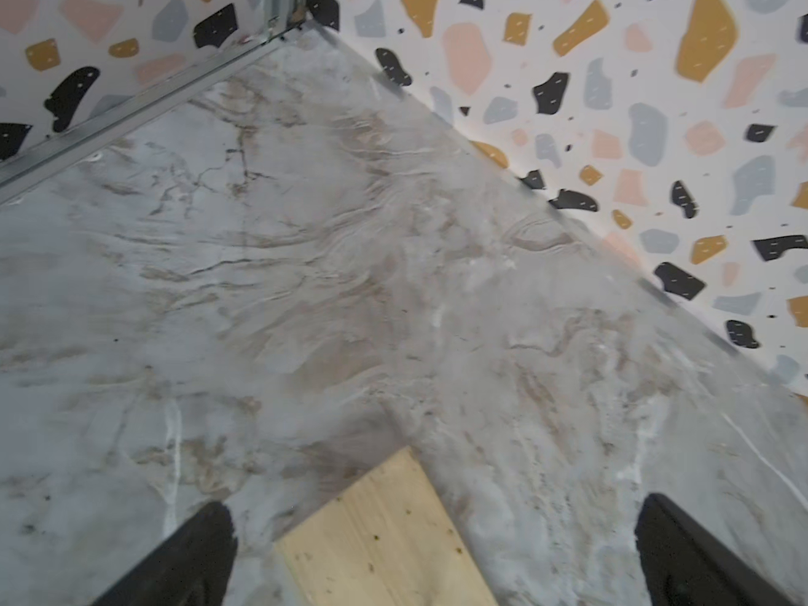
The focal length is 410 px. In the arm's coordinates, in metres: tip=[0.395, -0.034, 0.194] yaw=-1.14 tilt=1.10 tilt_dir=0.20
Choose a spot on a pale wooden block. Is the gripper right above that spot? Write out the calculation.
Pale wooden block: at (381, 546)
Spot straight below the gripper: (316, 550)
Error right in the image ≈ 0.032 m
Error up in the image ≈ 0.002 m
Image right, in the arm's axes = (cos(yaw), sin(yaw)) = (cos(-1.14), sin(-1.14)) = (0.418, -0.909)
Image up, in the arm's axes = (-sin(yaw), cos(yaw)) = (0.909, 0.418)
Move = error right × image right + error up × image up = 0.032 × (0.418, -0.909) + 0.002 × (0.909, 0.418) = (0.015, -0.028) m
New position = tip + move = (0.395, -0.034) + (0.015, -0.028) = (0.410, -0.062) m
Length of the move = √(0.015² + (-0.028)²) = 0.032 m
Lined up (within 0.02 m)? 0.032 ≥ 0.02, so no
